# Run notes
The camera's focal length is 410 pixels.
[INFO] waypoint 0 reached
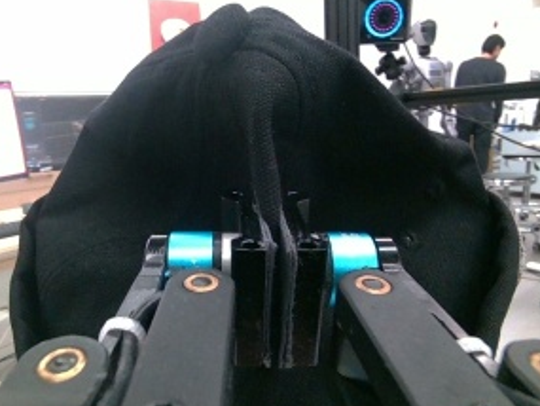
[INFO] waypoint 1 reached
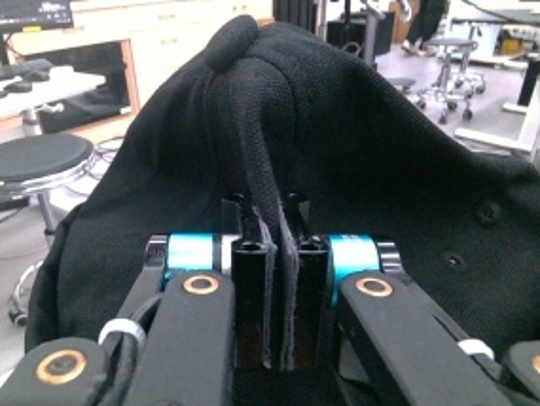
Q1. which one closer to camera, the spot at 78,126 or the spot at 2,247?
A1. spot at 2,247

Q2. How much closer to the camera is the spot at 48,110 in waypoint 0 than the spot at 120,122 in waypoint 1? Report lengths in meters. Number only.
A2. 1.06

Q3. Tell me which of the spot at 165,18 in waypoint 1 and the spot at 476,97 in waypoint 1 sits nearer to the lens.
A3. spot at 165,18 in waypoint 1

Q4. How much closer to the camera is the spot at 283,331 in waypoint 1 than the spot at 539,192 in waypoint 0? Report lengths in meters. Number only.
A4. 4.23

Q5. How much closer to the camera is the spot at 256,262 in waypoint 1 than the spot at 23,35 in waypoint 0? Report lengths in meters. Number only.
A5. 2.30

